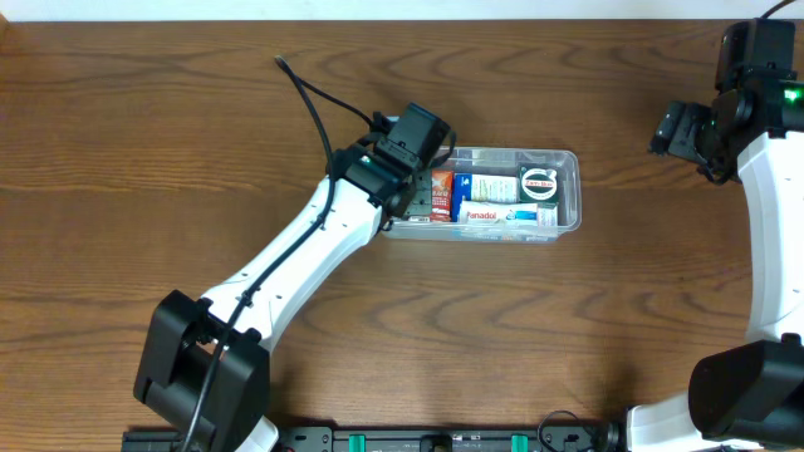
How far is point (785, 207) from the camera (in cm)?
45.0
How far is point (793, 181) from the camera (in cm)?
45.6
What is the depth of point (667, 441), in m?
0.589
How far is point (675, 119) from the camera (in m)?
0.693
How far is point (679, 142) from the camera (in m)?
0.672
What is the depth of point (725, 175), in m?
0.661
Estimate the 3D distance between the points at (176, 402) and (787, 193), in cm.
51.1
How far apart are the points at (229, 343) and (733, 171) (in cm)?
57.3
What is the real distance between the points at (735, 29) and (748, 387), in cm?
35.5
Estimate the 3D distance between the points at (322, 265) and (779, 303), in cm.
35.9
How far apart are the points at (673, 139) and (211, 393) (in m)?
0.570
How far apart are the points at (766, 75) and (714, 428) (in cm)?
32.7
